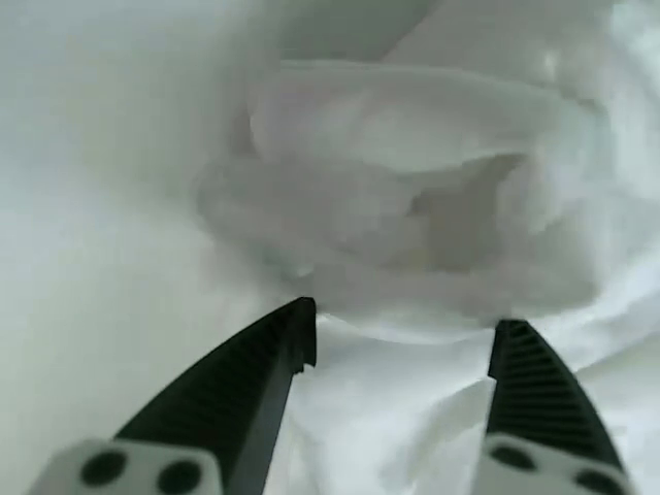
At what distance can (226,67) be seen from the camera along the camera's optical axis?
0.12 m

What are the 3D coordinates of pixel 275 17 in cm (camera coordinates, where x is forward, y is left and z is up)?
(12.2, 1.7, 6.0)

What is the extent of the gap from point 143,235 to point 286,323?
5.4 centimetres

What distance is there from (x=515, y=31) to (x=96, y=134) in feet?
0.38

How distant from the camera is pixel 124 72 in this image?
0.12m

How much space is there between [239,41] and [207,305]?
0.258ft

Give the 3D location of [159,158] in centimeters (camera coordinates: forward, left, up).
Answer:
(13.2, 5.1, 2.5)

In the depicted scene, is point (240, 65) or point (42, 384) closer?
point (240, 65)

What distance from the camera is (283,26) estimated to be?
12.3 cm

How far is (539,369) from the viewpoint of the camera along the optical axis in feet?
0.33

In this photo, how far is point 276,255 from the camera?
0.456ft

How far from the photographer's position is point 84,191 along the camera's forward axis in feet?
0.44

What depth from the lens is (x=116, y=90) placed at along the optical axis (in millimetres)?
125

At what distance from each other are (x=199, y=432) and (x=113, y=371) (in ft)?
0.28

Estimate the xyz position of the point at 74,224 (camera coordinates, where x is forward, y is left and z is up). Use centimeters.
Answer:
(13.7, 7.8, 0.7)

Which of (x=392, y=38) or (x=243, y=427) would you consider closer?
(x=243, y=427)

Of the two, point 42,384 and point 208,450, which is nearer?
point 208,450

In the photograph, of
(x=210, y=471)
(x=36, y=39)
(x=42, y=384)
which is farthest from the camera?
(x=42, y=384)

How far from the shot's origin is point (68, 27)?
0.393ft

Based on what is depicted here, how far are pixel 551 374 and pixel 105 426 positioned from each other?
0.472 ft

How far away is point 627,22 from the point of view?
122mm

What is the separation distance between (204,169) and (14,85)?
0.05 meters

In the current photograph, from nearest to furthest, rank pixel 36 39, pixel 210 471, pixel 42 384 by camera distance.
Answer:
1. pixel 210 471
2. pixel 36 39
3. pixel 42 384
